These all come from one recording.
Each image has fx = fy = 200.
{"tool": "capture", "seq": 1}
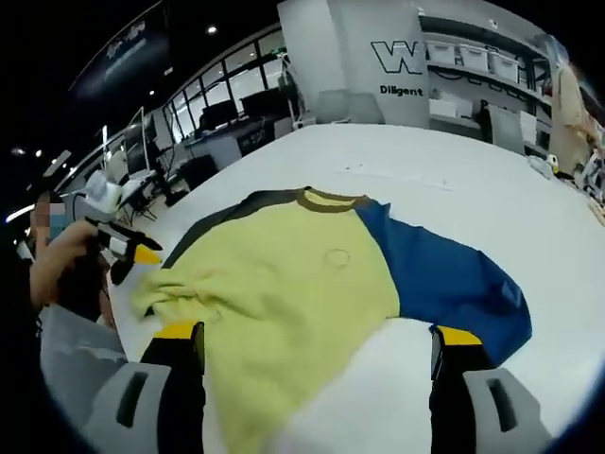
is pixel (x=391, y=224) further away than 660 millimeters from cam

no

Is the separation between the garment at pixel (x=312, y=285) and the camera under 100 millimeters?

no

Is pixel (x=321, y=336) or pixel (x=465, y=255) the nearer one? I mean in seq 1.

pixel (x=321, y=336)

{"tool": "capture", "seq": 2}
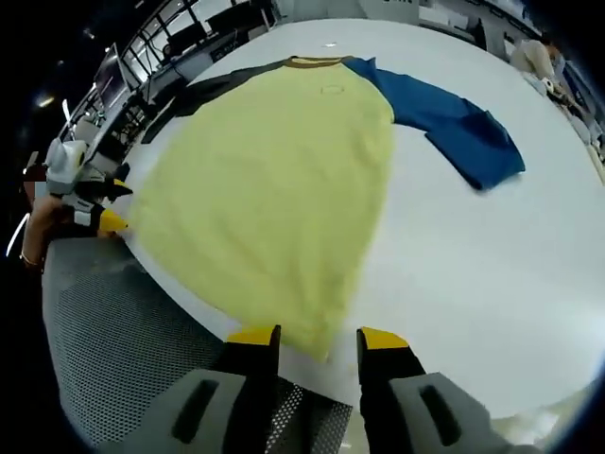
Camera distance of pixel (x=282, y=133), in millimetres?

202

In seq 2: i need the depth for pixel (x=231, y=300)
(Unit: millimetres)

150

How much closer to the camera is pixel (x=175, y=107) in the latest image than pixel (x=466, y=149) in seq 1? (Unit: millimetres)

192

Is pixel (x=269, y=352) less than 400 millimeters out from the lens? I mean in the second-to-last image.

yes

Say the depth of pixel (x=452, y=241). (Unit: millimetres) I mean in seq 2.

133

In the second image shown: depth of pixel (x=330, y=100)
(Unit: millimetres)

210

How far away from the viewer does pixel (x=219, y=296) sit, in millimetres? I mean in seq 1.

230

